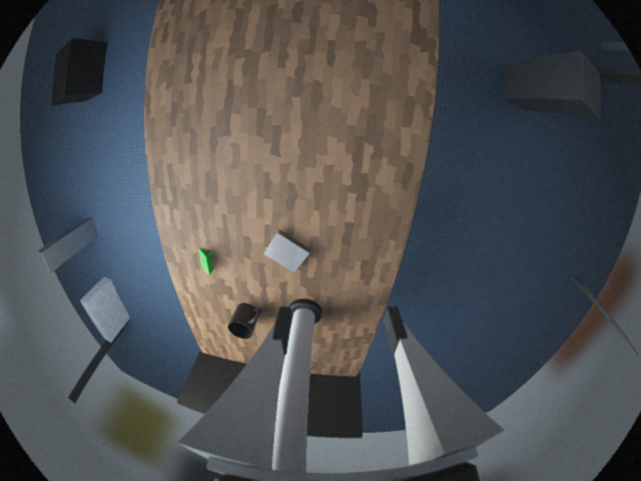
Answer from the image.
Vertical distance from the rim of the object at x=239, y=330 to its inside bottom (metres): 0.068 meters
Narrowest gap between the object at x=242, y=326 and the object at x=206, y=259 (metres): 0.127 meters
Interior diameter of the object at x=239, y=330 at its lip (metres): 0.069 meters
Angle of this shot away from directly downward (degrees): 28 deg
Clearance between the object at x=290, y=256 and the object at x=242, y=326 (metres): 0.151 meters
